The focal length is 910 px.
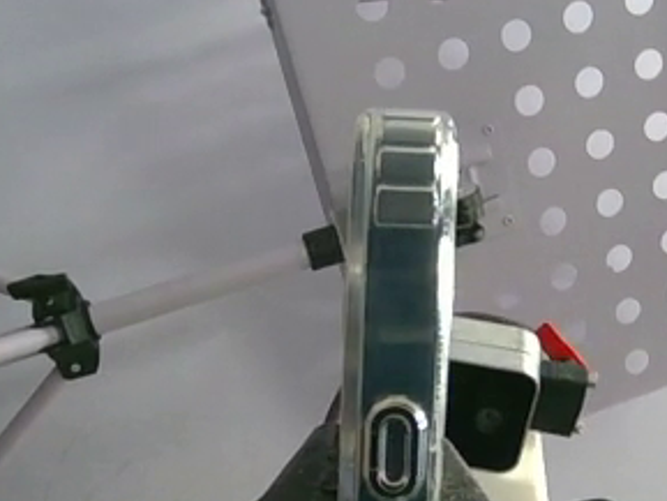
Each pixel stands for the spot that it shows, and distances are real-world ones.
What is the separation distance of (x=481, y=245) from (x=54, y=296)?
11.12 inches

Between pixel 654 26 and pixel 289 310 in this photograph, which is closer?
pixel 654 26

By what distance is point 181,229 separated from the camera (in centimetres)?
75.0

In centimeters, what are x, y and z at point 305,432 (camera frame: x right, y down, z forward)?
(-2.2, 15.1, 74.3)

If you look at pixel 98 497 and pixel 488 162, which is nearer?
pixel 488 162

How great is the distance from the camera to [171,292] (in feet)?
1.81

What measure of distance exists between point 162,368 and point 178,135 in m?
0.19

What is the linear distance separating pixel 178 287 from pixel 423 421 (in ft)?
1.53

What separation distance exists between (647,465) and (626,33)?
37.6cm

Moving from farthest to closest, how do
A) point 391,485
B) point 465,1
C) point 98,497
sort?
point 98,497 > point 465,1 > point 391,485

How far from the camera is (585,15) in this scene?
595mm

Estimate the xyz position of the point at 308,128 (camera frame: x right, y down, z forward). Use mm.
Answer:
(-15, -78, 599)

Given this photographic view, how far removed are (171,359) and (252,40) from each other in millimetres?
266

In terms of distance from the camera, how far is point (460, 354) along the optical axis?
0.27 metres

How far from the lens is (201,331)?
2.425 feet

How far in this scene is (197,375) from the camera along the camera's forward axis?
739 millimetres

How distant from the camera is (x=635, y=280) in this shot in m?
0.66

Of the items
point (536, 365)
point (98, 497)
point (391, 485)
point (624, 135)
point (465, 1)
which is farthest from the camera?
point (98, 497)

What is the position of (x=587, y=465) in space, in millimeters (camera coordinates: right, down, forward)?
(221, 186, 759)

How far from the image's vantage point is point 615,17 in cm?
59.8

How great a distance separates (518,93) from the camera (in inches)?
23.78

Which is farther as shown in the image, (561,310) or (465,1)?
(561,310)

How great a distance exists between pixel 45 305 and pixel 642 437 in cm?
51.0
